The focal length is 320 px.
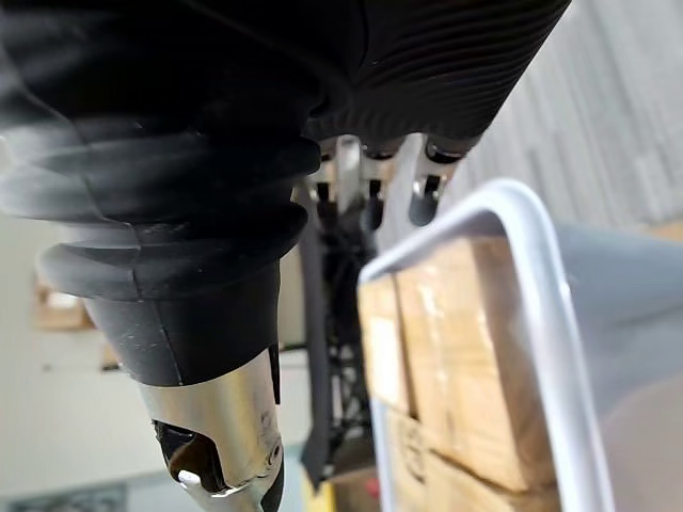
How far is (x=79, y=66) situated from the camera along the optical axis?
0.041 m

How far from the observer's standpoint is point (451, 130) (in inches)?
3.87

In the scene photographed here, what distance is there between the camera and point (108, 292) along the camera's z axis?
0.052 metres

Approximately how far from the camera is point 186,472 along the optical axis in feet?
0.247

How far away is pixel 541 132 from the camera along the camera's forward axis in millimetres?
773

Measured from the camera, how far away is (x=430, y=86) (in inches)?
3.06

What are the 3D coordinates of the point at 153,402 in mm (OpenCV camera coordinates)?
(-39, 28, 68)

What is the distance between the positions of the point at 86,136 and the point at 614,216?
83.5 centimetres

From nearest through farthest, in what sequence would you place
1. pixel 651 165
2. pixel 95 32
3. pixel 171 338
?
1. pixel 95 32
2. pixel 171 338
3. pixel 651 165

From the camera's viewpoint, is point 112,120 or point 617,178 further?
point 617,178

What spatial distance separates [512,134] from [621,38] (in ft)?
0.903

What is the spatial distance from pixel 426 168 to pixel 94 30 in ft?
0.438

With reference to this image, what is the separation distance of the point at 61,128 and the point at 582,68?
92.8 cm

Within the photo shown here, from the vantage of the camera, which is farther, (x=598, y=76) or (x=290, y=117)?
(x=598, y=76)

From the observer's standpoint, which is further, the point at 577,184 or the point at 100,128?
the point at 577,184

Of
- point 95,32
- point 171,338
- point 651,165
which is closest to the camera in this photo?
point 95,32

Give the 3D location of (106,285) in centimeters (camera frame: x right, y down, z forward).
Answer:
(-3.7, 0.2, 5.2)

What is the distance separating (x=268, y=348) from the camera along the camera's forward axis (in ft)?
0.255

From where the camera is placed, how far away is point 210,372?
0.066 meters

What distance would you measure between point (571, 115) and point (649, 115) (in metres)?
0.154

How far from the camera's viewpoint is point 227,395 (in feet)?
0.233

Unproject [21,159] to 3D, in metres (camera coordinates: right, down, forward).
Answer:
(-0.048, -0.017, 0.049)
